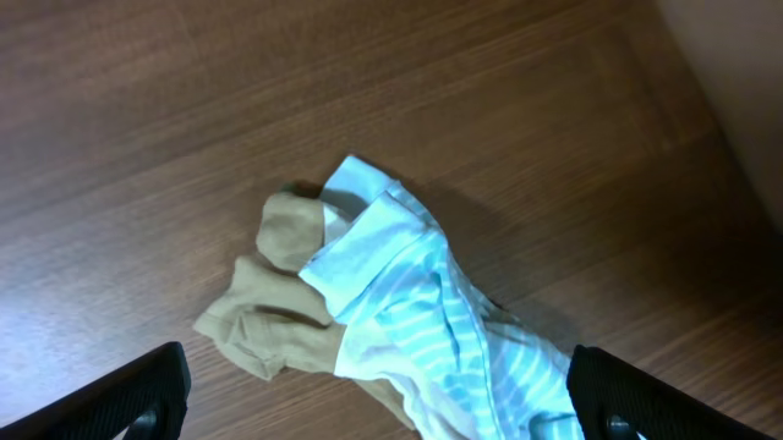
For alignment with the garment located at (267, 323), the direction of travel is left.
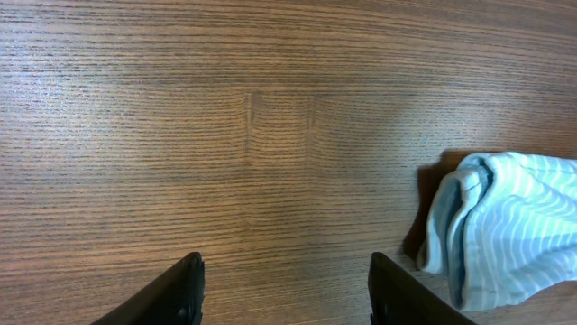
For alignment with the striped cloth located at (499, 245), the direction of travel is right.
